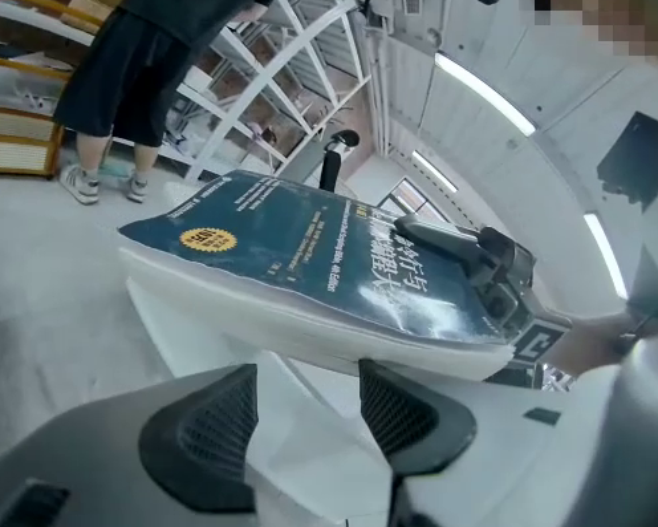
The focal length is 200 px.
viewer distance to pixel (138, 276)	95mm
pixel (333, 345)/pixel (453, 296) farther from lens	pixel (453, 296)
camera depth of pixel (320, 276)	111mm
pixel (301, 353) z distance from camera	109mm
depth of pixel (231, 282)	94mm
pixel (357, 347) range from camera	99mm
